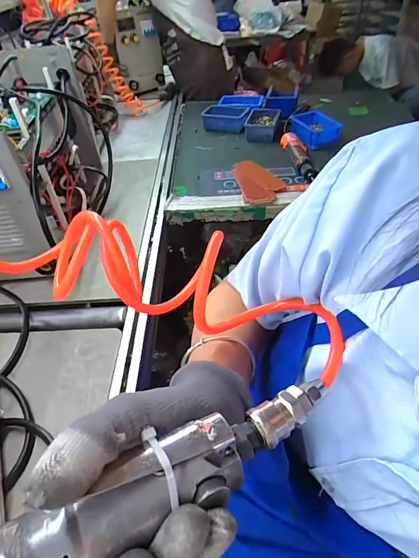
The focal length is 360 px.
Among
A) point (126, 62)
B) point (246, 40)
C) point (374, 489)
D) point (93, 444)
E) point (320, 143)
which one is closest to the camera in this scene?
point (93, 444)

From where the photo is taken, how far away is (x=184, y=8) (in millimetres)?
1496

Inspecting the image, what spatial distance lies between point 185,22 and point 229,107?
0.722m

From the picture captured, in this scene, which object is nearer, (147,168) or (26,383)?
(26,383)

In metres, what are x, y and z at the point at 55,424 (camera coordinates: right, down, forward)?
(-0.214, 0.203, 0.508)

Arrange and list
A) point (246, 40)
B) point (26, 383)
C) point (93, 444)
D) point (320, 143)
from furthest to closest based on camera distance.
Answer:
point (246, 40) > point (320, 143) > point (26, 383) > point (93, 444)

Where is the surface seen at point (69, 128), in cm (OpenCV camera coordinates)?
(-34.5, -37.0, 89.7)

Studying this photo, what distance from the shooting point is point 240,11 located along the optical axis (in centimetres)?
223.6

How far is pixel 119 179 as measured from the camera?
103.3cm

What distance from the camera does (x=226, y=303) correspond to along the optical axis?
369 mm

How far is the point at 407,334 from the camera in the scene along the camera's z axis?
6.79 inches

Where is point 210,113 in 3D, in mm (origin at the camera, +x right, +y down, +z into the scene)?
(5, -539, 1183)

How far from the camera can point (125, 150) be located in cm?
120.0

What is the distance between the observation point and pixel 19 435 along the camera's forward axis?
508 millimetres

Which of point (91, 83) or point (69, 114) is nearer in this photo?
point (69, 114)

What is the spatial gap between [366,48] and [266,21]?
662 millimetres

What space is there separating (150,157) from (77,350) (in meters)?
0.725

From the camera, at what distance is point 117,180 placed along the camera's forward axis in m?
1.028

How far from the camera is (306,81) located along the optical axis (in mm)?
2253

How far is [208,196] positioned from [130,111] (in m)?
0.719

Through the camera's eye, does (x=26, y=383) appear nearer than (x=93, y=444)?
No

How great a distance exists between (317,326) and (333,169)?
4.63 inches

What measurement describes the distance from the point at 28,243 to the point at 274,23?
2359 millimetres
